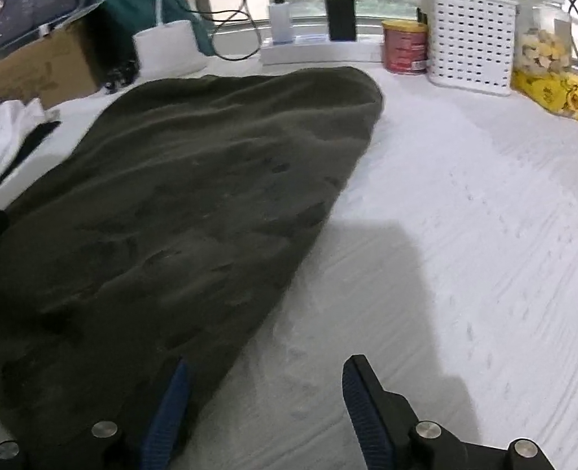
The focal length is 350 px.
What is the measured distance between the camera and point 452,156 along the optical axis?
23.1 centimetres

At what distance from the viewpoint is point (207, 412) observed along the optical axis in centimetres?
12.3

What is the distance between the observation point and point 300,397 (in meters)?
0.125

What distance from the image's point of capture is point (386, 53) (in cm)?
36.6

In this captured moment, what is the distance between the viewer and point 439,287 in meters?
0.154

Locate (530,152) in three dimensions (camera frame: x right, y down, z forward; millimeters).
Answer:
(198, -73, 230)

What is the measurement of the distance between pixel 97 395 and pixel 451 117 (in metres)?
0.325

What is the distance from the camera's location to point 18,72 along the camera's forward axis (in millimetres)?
383

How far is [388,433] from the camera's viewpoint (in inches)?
2.84

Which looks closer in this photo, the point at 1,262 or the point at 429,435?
the point at 429,435

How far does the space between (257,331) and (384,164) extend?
0.146 m

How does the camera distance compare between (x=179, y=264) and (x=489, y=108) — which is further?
(x=489, y=108)

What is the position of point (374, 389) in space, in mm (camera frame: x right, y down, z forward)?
(25, 43, 90)

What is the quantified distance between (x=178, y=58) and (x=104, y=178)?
0.346 meters

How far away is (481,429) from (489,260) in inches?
3.47

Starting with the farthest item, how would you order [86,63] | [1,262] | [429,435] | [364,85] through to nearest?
[86,63]
[364,85]
[1,262]
[429,435]

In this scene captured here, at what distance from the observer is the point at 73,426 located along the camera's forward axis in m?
0.105

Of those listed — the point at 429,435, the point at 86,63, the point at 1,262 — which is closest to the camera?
the point at 429,435

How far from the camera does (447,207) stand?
0.193m

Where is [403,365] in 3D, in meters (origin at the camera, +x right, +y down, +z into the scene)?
(0.047, 0.052, 0.129)

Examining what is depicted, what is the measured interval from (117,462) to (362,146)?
8.90 inches

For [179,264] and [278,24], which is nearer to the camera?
[179,264]

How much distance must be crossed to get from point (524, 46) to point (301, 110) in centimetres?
26.8
